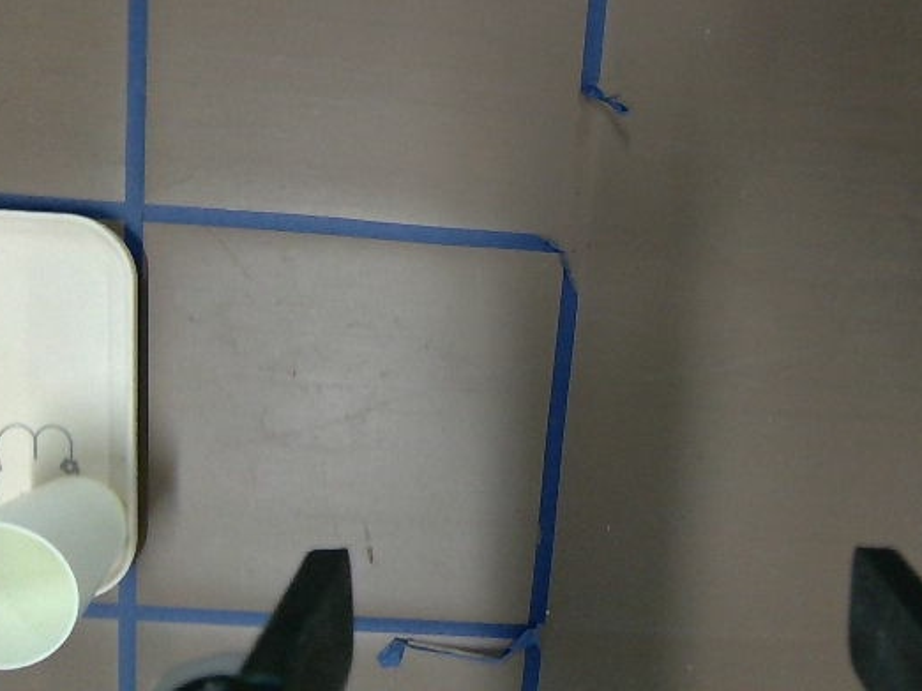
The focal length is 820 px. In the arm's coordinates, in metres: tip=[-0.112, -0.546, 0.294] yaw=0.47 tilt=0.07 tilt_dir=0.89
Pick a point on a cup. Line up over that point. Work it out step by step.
Cup: pixel (32, 601)
Where the gripper would land: (535, 327)
Offset right in the picture ≈ -0.272 m
Offset up in the picture ≈ -0.134 m
Picture right, in the arm's axes = (cos(yaw), sin(yaw)) = (cos(0.47), sin(0.47)) = (0.892, 0.453)
Picture up, in the arm's axes = (-sin(yaw), cos(yaw)) = (-0.453, 0.892)
Move = offset right * picture right + offset up * picture up = -0.272 * (0.892, 0.453) + (-0.134) * (-0.453, 0.892) = (-0.182, -0.243) m
New position = tip + move = (-0.112, -0.546) + (-0.182, -0.243) = (-0.294, -0.789) m
Distance to move = sqrt((-0.182)^2 + (-0.243)^2) = 0.304 m
Already lined up (within 0.02 m)? 0.304 >= 0.02, so no
